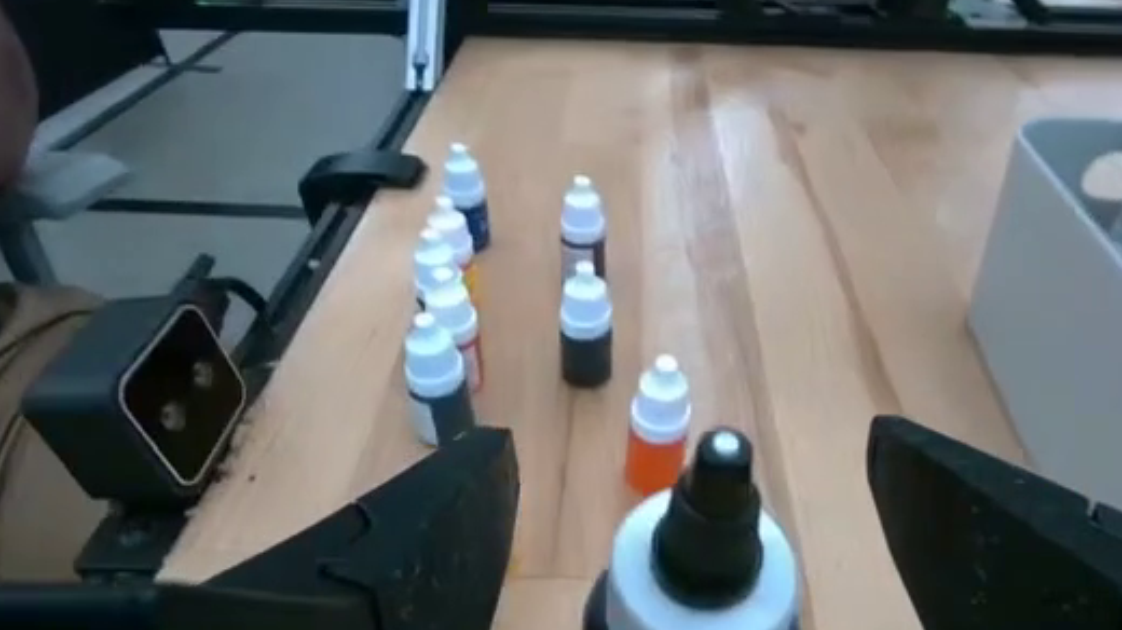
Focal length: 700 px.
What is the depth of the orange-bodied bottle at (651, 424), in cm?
21.2
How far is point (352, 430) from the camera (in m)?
0.24
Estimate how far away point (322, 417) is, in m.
0.24
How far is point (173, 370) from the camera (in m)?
0.20
